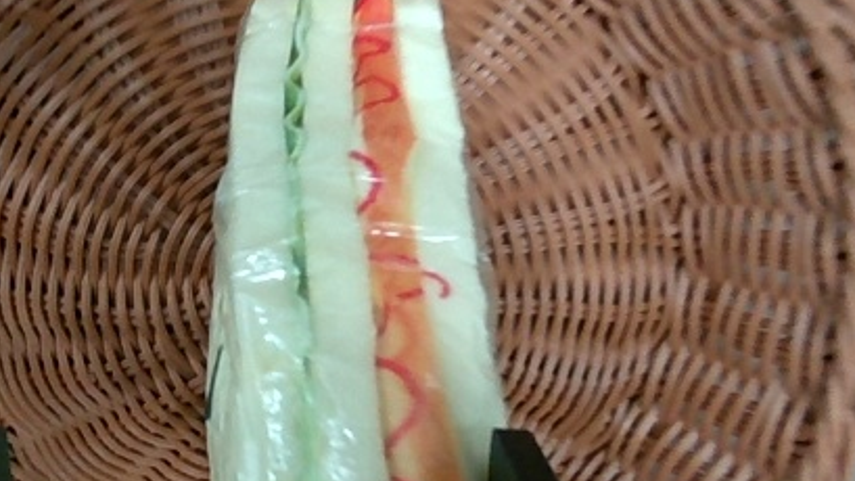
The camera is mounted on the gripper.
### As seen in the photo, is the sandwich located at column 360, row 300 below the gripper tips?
No.

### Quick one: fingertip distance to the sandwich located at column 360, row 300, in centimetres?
The distance from the fingertips to the sandwich located at column 360, row 300 is 4.1 centimetres.

